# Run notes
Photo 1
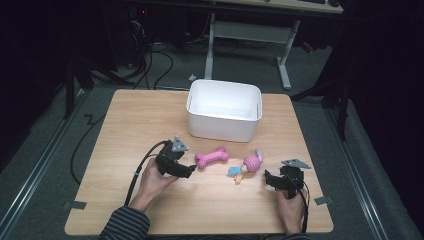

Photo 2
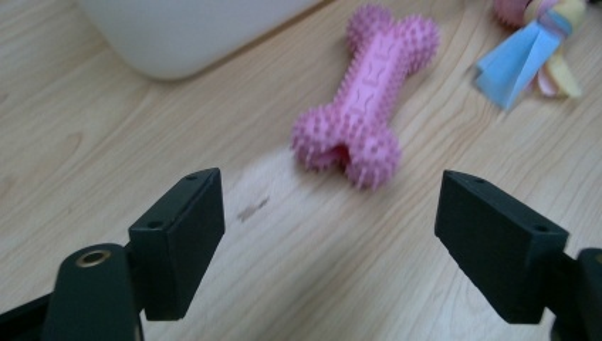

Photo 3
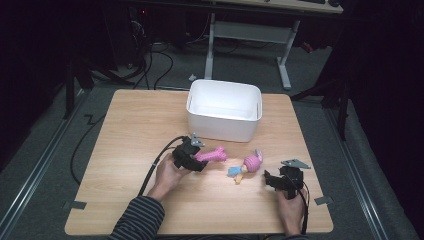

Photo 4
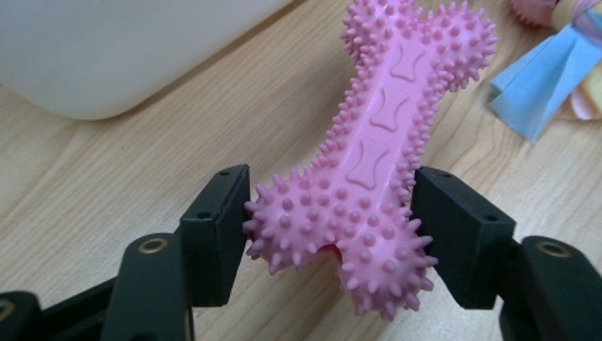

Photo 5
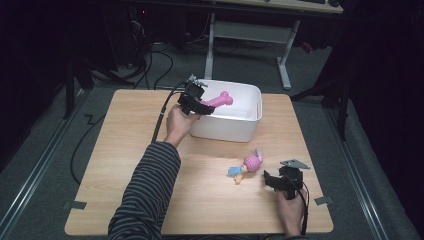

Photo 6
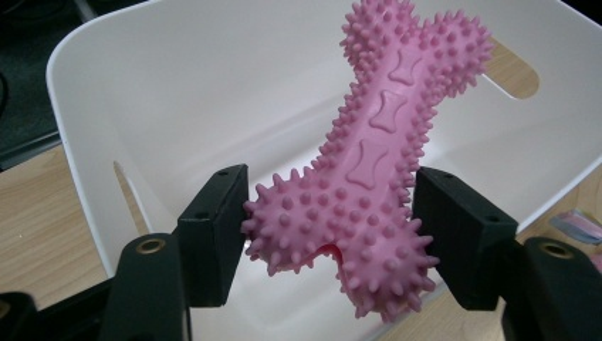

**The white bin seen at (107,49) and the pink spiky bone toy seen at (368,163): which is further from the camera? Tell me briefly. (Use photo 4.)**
The white bin is deeper.

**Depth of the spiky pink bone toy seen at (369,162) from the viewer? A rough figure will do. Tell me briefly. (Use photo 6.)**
It's 0.08 m away.

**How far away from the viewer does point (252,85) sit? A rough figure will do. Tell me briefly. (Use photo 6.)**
Somewhere near 0.23 m.

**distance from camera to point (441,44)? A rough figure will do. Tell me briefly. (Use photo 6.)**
Somewhere near 0.09 m.

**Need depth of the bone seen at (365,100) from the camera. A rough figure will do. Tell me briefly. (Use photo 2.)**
0.16 m, roughly.

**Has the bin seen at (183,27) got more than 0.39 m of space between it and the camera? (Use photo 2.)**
no

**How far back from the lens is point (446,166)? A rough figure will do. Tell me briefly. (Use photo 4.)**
It's about 0.15 m away.

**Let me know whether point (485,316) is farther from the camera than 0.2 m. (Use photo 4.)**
no

